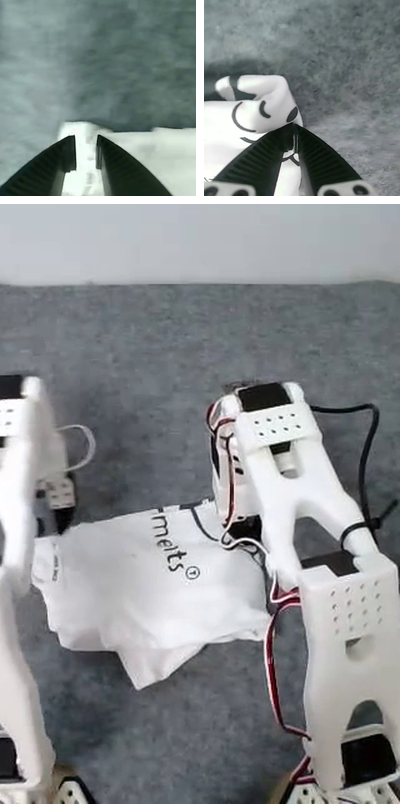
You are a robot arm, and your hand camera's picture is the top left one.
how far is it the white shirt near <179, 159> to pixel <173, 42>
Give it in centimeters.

It comes to 6.6 centimeters.

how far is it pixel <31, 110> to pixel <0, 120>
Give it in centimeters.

It comes to 2.1 centimeters.

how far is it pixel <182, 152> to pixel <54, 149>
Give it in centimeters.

It comes to 7.4 centimeters.

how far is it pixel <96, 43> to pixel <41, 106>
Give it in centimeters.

It comes to 4.9 centimeters.

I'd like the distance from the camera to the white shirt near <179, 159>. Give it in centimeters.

The depth is 13.0 centimeters.

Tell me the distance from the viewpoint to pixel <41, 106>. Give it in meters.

It's roughly 0.129 meters from the lens.

